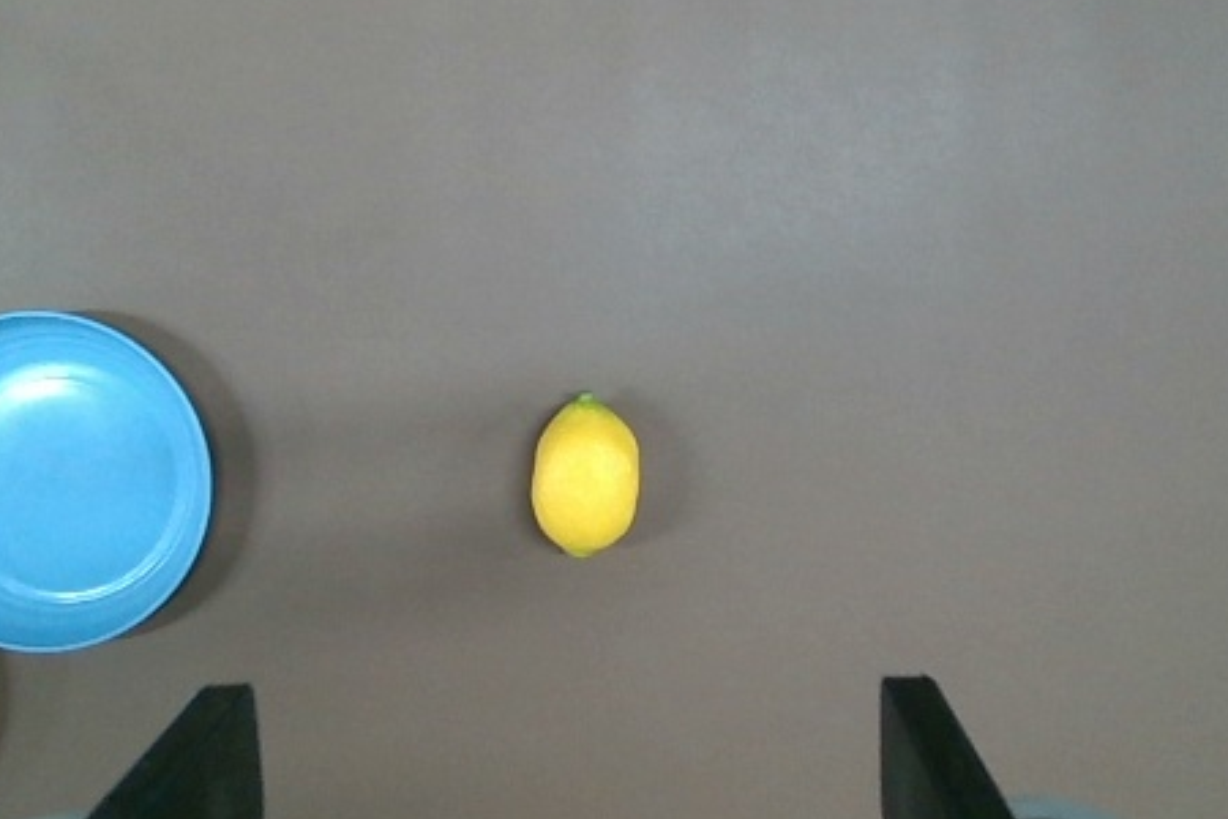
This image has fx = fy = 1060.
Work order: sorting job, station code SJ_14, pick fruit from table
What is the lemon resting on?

a plain grey-brown surface

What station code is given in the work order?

SJ_14

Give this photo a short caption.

Gripper above a lemon and blue dish

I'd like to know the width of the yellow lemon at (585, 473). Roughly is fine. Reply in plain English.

About 58 mm, judging by the image.

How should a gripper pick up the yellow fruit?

gently, across its narrower sides

